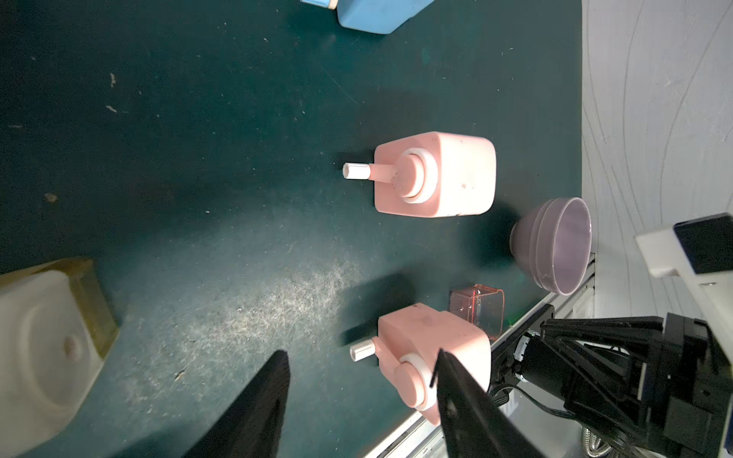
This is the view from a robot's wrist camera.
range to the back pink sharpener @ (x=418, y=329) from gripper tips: 13 centimetres
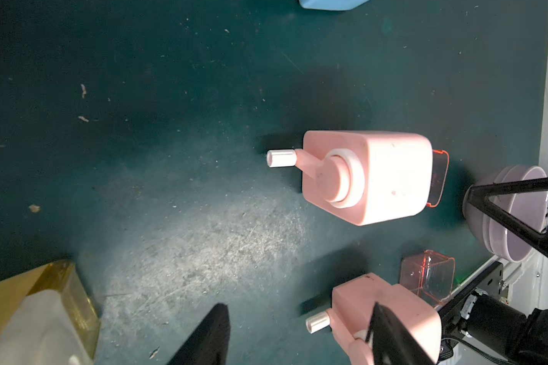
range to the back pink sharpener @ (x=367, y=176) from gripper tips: 9 centimetres
